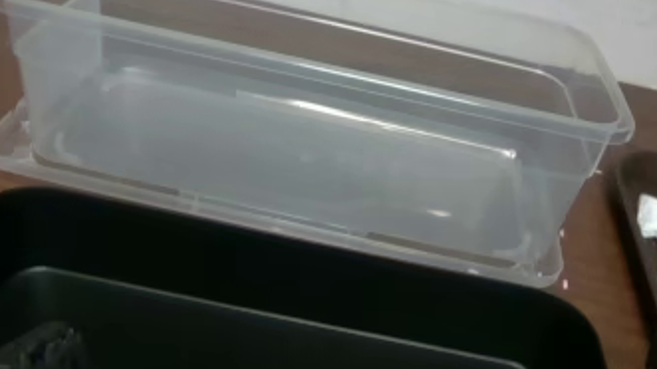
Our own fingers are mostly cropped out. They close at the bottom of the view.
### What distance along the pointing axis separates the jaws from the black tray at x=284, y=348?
143 mm

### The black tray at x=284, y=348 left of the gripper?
yes

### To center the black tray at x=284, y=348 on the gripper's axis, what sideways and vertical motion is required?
37 mm left / 140 mm down

